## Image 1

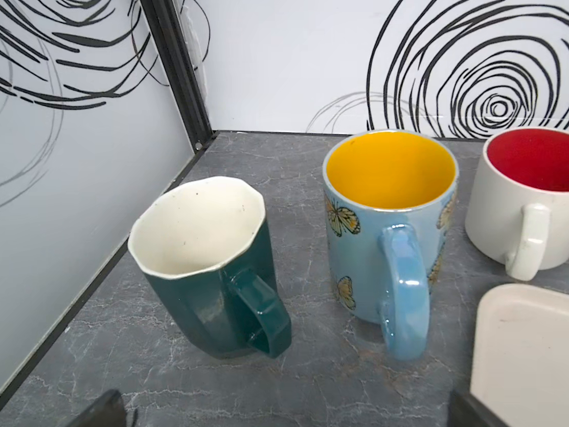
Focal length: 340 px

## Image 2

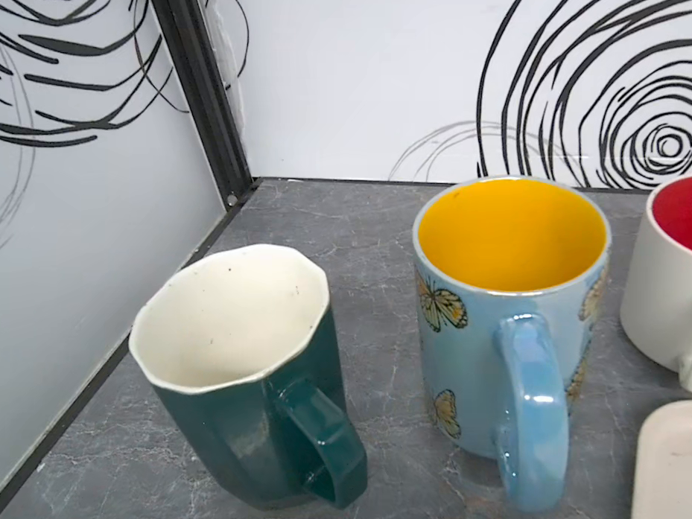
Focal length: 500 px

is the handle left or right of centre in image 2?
right
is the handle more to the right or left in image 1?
right
